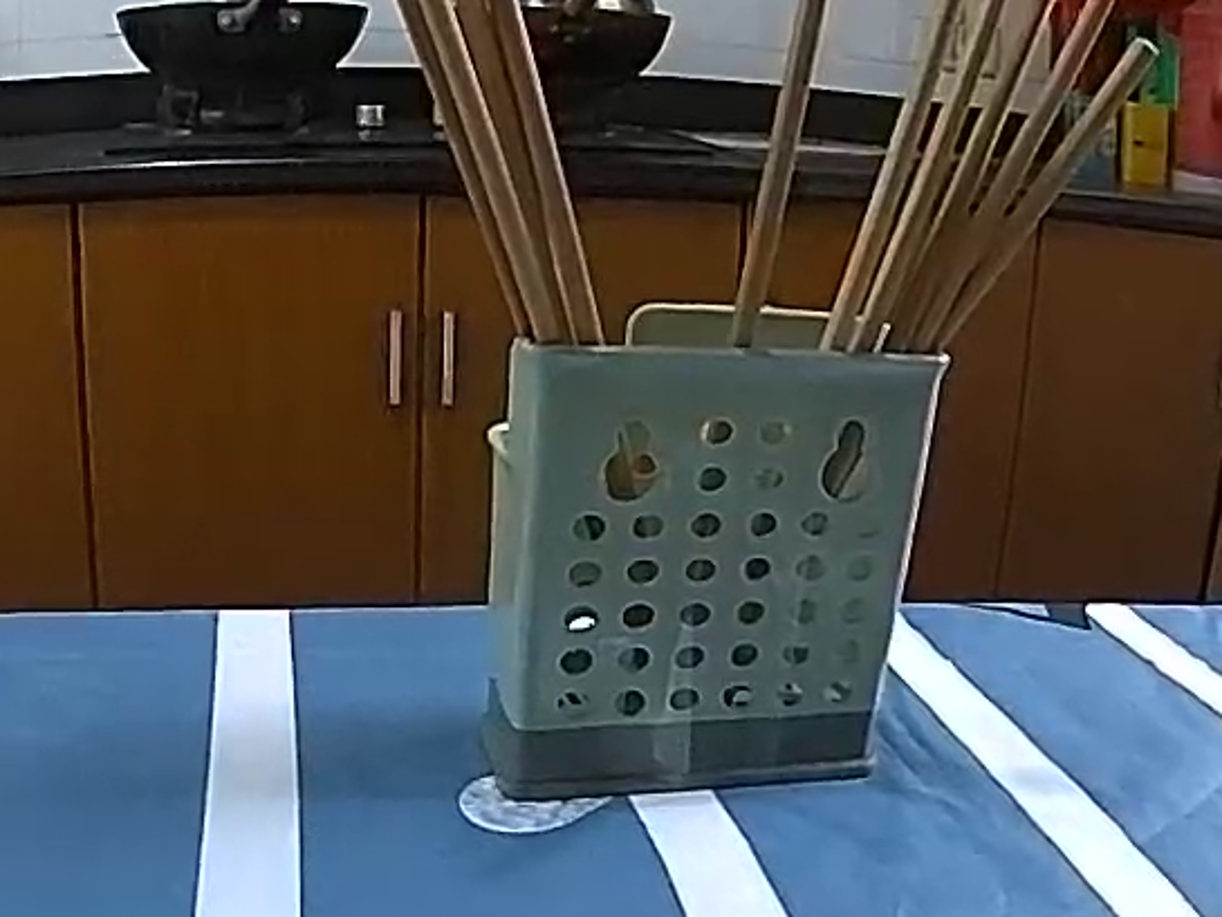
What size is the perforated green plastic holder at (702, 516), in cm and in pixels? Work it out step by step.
True span: about 15.3 cm
Opposite edges: (708, 785), (719, 308)
Apparent span = sqrt((719 - 708)^2 + (785 - 308)^2) = 477 px
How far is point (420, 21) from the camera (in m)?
0.314
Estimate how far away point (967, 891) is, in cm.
37.3
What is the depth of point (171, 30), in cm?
151.2
